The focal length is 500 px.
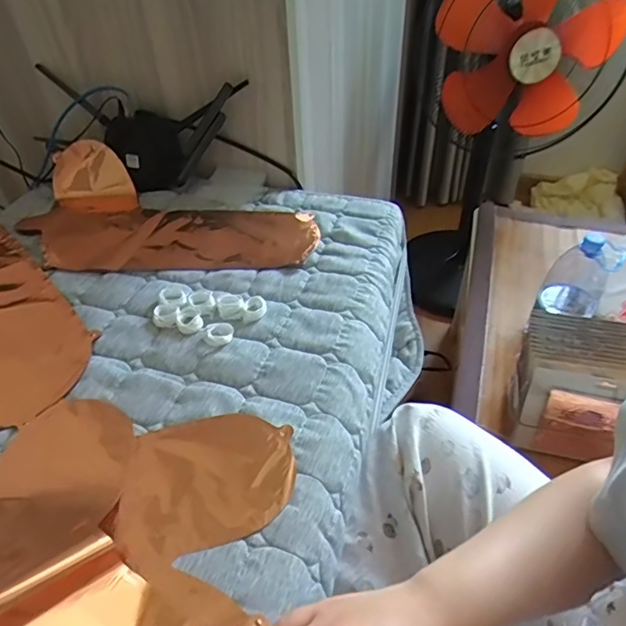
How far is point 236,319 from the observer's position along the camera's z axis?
0.560 metres

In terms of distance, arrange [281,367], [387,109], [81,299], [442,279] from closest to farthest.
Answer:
1. [281,367]
2. [81,299]
3. [387,109]
4. [442,279]

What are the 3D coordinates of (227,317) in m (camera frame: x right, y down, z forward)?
(-0.097, 0.005, 0.564)

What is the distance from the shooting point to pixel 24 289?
0.608 metres

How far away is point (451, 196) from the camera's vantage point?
1869mm

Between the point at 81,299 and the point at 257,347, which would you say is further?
the point at 81,299

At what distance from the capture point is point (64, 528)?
1.251 feet

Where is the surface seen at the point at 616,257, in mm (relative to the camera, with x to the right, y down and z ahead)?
(547, -101, 899)

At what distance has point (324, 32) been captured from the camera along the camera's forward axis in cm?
76.1

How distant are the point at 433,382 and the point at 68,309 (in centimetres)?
101.2

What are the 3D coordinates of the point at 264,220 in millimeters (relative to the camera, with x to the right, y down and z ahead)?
(-68, -131, 702)

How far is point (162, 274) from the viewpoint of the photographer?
62.4cm

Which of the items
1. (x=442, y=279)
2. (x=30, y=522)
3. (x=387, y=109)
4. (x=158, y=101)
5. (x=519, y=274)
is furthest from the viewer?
(x=442, y=279)

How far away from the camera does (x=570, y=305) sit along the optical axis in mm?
981

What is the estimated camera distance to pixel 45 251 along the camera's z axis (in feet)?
2.127

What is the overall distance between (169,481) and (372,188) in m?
1.001

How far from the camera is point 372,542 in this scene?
570 mm

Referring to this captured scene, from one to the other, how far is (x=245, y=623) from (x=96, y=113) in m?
0.690

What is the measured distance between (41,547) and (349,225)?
1.605 feet

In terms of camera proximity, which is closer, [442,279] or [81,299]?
[81,299]

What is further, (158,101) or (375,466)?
(158,101)

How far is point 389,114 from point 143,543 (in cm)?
121.7

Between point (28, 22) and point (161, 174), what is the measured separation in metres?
0.266
